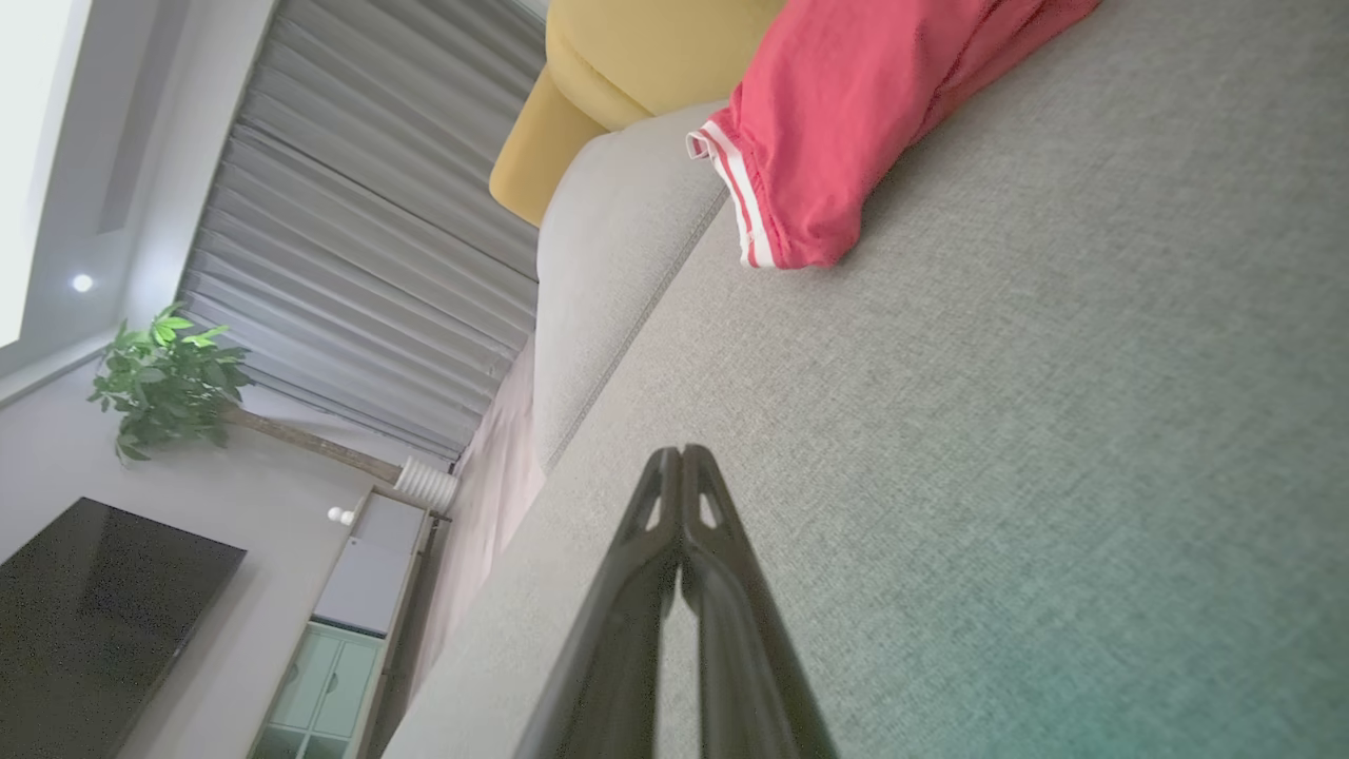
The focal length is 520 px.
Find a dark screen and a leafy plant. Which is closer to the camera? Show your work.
Dark screen: pixel (95, 610), depth: about 189.0 cm
Leafy plant: pixel (162, 380), depth: about 261.4 cm
Depths: 189.0 < 261.4
Closer: dark screen
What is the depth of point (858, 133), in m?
0.20
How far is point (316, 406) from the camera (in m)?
3.67
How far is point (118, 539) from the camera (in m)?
2.15
